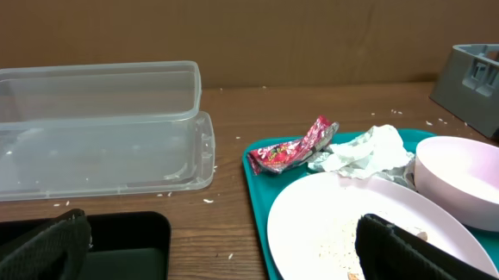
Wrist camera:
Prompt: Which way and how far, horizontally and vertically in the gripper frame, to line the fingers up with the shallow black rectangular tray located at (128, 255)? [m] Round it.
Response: left: 0.09; down: 0.16

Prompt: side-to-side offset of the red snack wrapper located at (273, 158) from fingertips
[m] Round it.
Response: right: 0.06

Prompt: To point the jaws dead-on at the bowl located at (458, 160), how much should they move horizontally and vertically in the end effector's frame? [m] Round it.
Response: right: 0.29; down: 0.12

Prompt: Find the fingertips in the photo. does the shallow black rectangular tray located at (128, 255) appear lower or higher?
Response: Lower.

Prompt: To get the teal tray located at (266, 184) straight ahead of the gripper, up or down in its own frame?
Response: down

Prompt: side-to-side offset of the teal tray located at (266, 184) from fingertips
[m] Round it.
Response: right: 0.05

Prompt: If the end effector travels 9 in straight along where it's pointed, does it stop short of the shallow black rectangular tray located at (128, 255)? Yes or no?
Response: No.

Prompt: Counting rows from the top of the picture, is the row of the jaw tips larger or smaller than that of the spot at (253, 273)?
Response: Smaller.

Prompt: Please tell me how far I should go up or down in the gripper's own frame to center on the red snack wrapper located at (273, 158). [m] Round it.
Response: down: 0.13

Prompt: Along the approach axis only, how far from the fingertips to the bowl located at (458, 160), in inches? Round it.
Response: 9

